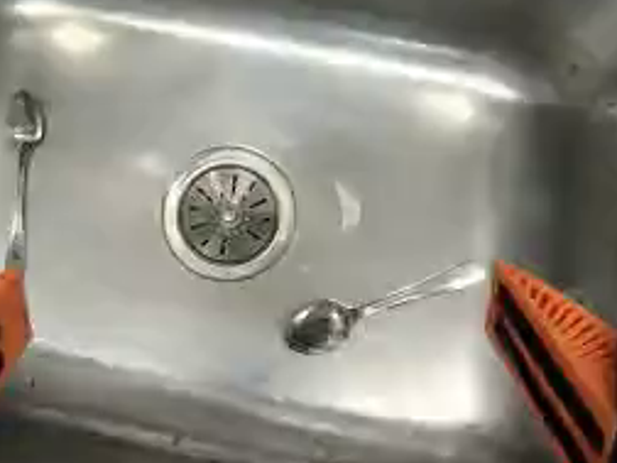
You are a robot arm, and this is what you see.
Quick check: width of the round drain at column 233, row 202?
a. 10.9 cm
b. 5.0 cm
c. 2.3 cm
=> a. 10.9 cm
